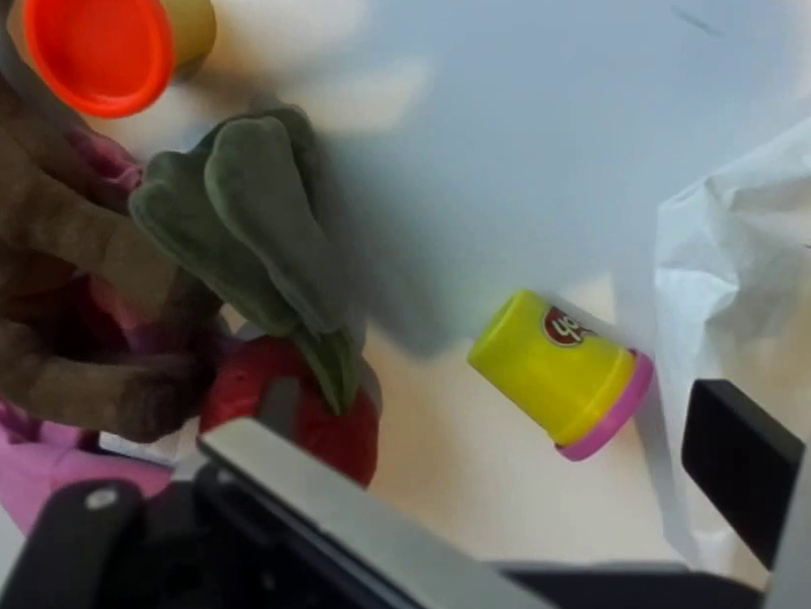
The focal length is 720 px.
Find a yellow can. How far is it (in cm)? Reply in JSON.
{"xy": [546, 372], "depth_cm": 26.9}
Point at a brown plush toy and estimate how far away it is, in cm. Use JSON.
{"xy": [10, 188], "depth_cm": 26.6}
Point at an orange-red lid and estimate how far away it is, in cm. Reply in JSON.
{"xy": [99, 35], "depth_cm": 24.3}
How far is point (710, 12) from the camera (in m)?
0.237
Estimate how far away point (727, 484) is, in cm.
14.4
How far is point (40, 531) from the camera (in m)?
0.095
